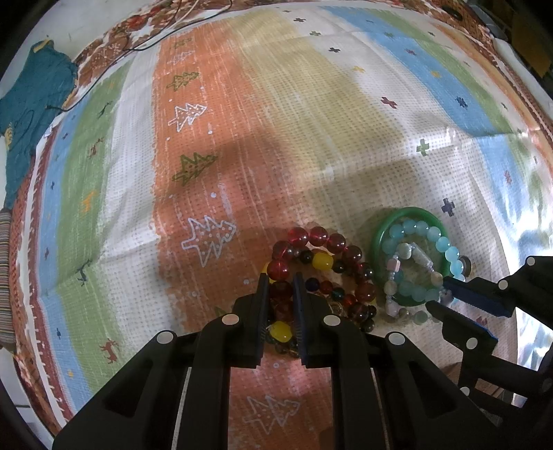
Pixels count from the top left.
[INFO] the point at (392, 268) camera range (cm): 12.4
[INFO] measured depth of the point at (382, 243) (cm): 13.6
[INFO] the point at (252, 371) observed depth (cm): 11.8
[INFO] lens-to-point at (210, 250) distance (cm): 14.4
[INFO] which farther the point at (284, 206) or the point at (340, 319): point at (284, 206)
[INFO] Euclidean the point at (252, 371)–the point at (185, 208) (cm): 12.7
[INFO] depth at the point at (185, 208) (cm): 14.9
